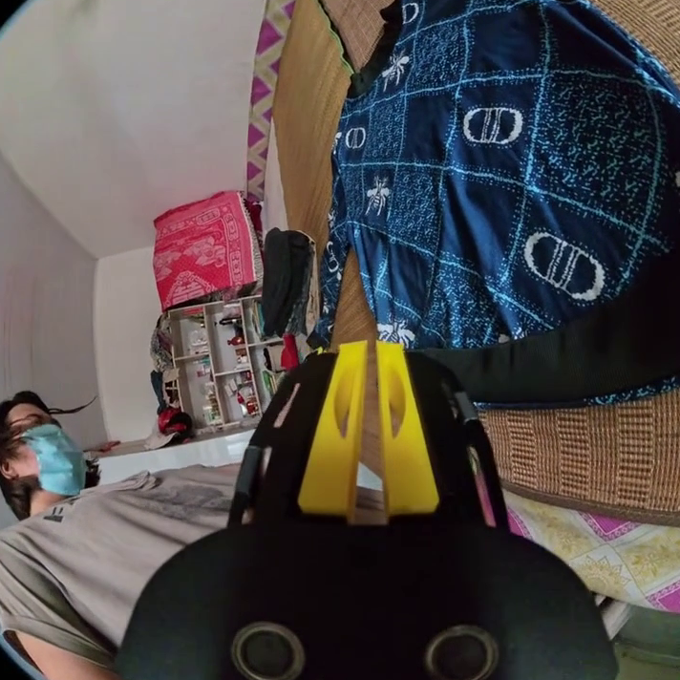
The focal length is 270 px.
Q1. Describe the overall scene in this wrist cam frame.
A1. Wide-angle indoor view with a black gripper with yellow fingers in front of a blue patterned garment laid out on a woven mat. A person in a face mask and a grey-brown t-shirt is at the lower left. Behind them are pale walls and a shelf unit full of small items, with cloth draped around it.

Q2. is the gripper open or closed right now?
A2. The yellow fingers are slightly open, with a narrow gap between them.

Q3. The red cloth near (203, 246) or the blue long sleeve near (504, 165), farther from camera?
A3. Of the red cloth near (203, 246) and the blue long sleeve near (504, 165), the more remote from the camera is the red cloth.

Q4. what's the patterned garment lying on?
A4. It's lying on a brown woven mat.

